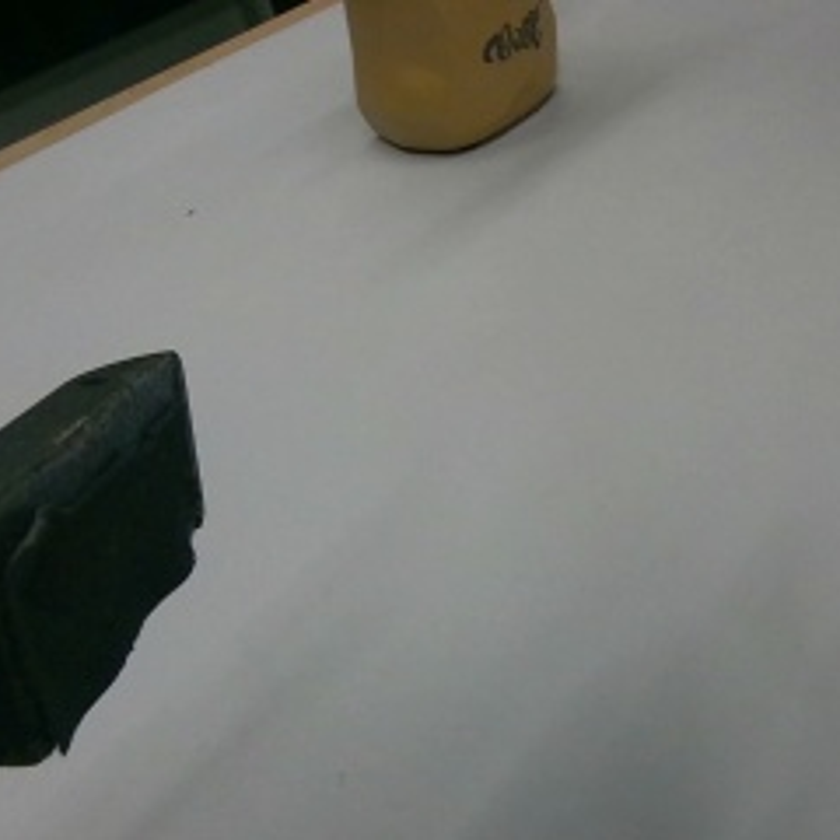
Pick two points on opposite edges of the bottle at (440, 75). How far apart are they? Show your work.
Actual span ~ 7.9 cm
Edge pixels: (355, 75), (554, 75)
Apparent span = 554 - 355 = 199 px
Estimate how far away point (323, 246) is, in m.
0.266
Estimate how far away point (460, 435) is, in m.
0.188
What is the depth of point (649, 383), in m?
0.190
